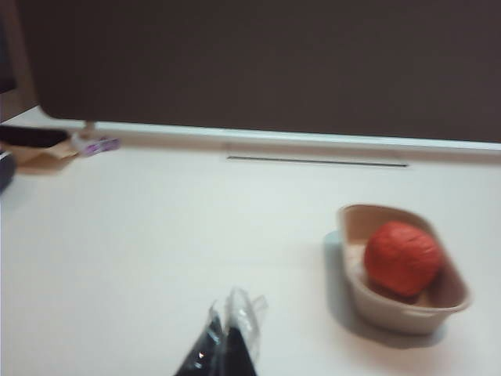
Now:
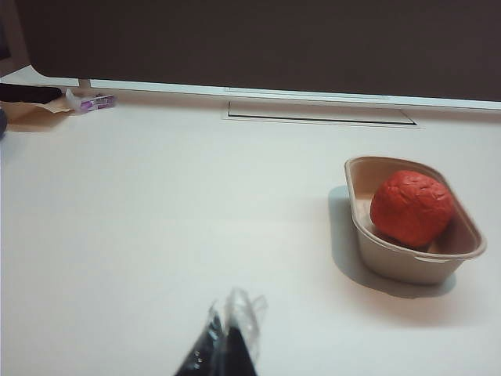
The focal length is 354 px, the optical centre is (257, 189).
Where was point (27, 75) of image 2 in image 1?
[35, 117]
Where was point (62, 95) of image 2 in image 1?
[68, 137]
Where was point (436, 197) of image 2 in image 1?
[423, 250]
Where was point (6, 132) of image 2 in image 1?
[15, 176]
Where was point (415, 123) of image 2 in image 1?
[407, 165]
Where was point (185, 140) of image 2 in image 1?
[186, 183]
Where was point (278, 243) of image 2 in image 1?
[274, 291]
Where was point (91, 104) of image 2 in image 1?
[97, 147]
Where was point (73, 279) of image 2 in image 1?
[76, 329]
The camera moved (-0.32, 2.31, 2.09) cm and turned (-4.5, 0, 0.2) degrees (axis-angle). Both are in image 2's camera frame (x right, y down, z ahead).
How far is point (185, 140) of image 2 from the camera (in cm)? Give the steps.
Same point in image 1: (186, 183)
Lens distortion: small
Without the rotation = (186, 183) rotated by (4.5, 0, -0.2) degrees = (186, 155)
Disparity in y = 155 - 140 = 15 px
Pixels from centre = 155 - 189 = -34 px
Depth = (focal length × move down - pixels from centre × move ahead) / disparity = (354 × 2.31 - (-34) × 2.09) / 15 = (817.74 - (-71.06)) / 15 = 888.8 / 15 = 59.3 cm
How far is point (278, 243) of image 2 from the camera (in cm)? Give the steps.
Same point in image 1: (274, 291)
Lens distortion: small
Without the rotation = (274, 291) rotated by (4.5, 0, -0.2) degrees = (274, 261)
Disparity in y = 261 - 243 = 18 px
Pixels from centre = 261 - 189 = 72 px
Depth = (focal length × move down - pixels from centre × move ahead) / disparity = (354 × 2.31 - 72 × 2.09) / 18 = (817.74 - 150.48) / 18 = 667.26 / 18 = 37.1 cm
